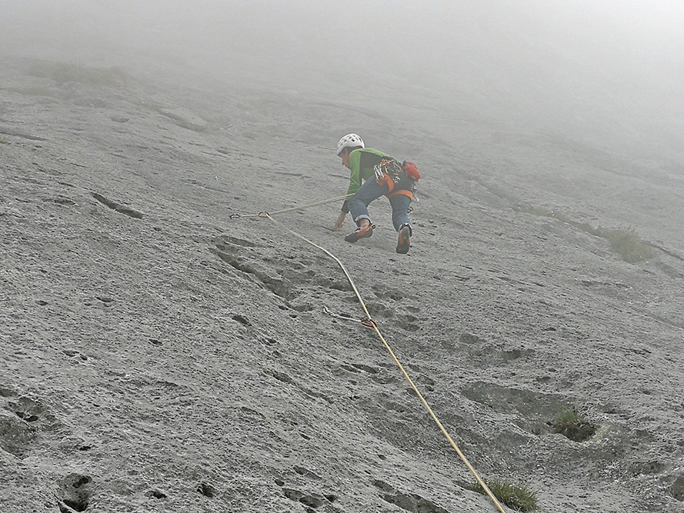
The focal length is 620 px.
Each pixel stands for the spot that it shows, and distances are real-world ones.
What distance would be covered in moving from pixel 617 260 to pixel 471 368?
6806 millimetres

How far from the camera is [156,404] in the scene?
174 inches

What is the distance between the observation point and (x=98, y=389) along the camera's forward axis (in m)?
4.38

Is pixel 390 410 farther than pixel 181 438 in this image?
Yes

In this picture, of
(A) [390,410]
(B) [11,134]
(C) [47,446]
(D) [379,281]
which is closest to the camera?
(C) [47,446]

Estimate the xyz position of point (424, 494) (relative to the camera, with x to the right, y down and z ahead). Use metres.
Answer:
(0.60, 1.75, 4.56)

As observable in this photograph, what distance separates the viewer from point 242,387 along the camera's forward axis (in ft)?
16.4

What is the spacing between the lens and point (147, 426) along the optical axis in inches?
162

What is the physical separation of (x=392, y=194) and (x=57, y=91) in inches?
479

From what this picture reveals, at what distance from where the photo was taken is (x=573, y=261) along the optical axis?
11.5 metres

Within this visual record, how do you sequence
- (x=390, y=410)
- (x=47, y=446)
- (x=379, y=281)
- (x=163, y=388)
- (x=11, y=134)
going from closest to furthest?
(x=47, y=446)
(x=163, y=388)
(x=390, y=410)
(x=379, y=281)
(x=11, y=134)

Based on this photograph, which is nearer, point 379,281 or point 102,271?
point 102,271

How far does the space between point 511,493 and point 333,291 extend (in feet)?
11.7

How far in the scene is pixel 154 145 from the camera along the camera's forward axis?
13.0 m

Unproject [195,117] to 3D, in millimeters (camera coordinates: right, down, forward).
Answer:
(-4577, -4359, 19396)

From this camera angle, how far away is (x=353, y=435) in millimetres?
5102

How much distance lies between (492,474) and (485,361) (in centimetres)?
192

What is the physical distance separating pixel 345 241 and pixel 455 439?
4.75 metres

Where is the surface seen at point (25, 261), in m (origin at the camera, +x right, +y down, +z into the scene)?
(-3.06, 0.04, 5.97)

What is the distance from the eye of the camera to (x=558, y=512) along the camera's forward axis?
4.90 meters

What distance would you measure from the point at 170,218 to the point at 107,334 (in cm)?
353

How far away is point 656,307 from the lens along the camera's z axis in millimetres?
9825

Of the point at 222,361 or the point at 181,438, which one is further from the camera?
the point at 222,361
